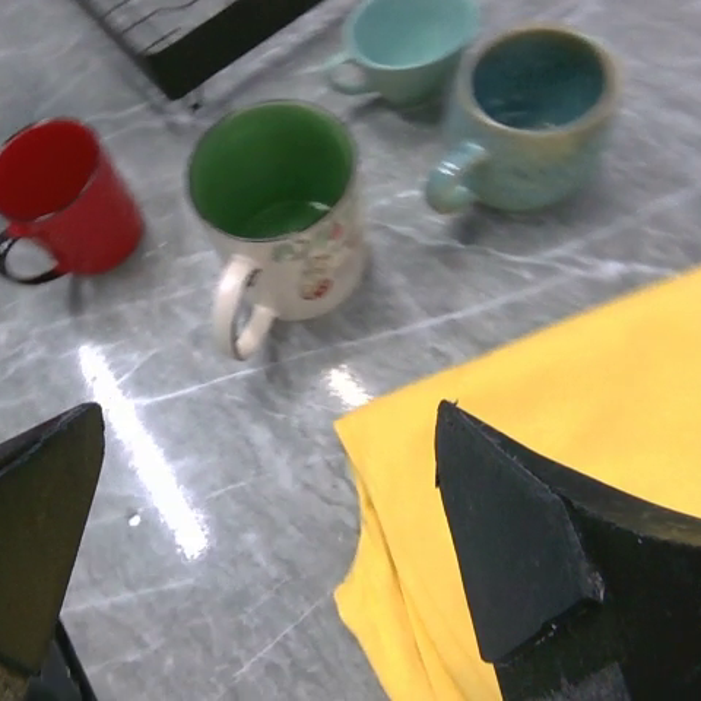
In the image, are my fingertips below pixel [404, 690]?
No

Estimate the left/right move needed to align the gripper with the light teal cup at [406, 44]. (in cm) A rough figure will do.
Right by 10 centimeters

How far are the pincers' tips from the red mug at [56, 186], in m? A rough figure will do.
Around 0.38 meters

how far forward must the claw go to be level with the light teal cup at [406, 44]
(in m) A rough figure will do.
Around 0.40 meters

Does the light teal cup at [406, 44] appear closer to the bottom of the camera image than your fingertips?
No

